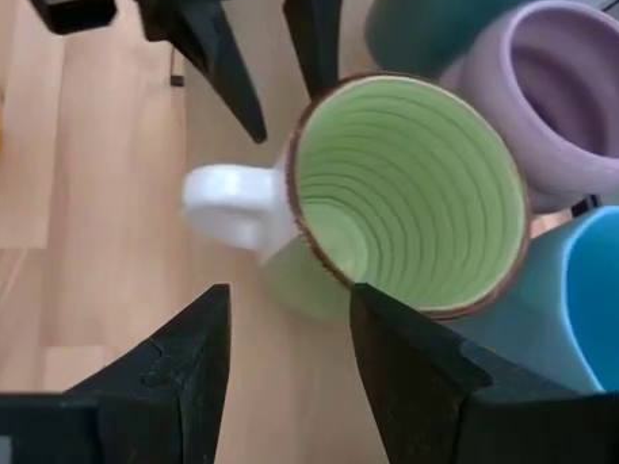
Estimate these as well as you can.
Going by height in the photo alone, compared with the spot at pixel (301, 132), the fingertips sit lower.
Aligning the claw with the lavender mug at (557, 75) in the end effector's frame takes 5.1 inches right and 2.0 inches up.
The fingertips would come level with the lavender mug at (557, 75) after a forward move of 4.6 inches.
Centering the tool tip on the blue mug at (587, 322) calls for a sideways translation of 6.2 inches right.
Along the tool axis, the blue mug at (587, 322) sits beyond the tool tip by 3.7 inches.
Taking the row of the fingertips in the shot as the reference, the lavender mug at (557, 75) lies above it.
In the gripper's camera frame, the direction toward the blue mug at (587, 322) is down.
